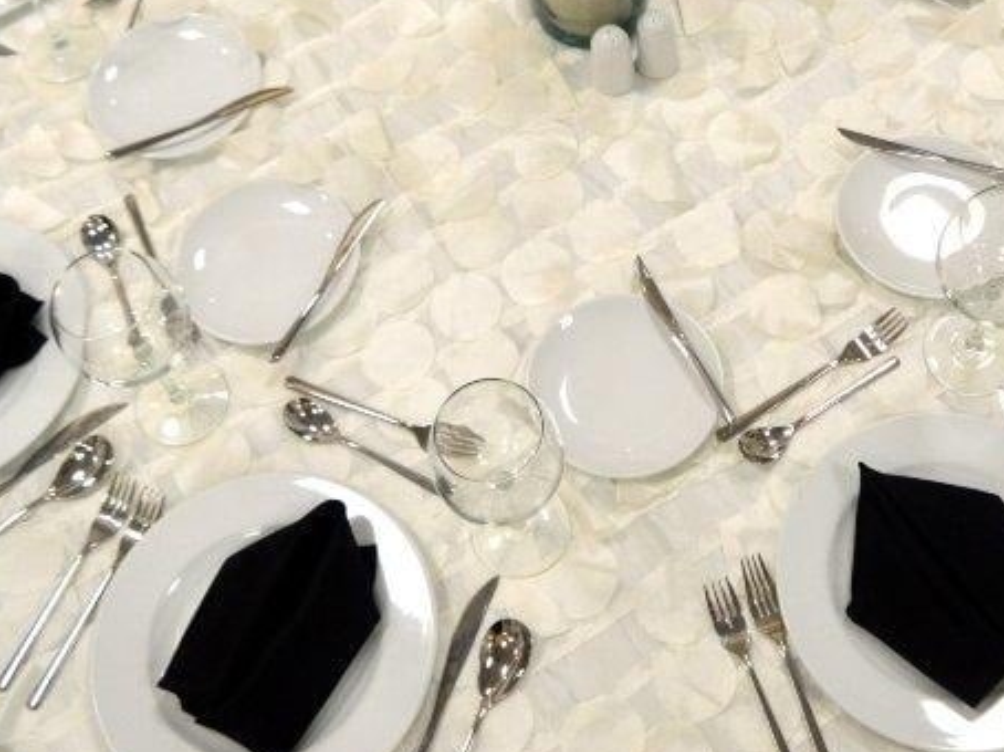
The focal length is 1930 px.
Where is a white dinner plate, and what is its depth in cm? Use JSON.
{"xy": [166, 615], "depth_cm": 141.5}
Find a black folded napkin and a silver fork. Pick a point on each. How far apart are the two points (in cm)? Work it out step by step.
Black folded napkin: pixel (277, 633), depth ≈ 137.4 cm
Silver fork: pixel (741, 653), depth ≈ 137.7 cm
Offset across the image ≈ 33.1 cm
Depth offset = 137.7 - 137.4 = 0.3 cm
Straight-line distance = sqrt(offset across the image^2 + depth offset^2) = sqrt(33.1^2 + 0.3^2) = 33.1 cm
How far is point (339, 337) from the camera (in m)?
1.543
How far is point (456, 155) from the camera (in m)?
1.639
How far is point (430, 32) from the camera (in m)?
1.718
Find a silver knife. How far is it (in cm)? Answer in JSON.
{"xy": [436, 711], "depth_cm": 136.9}
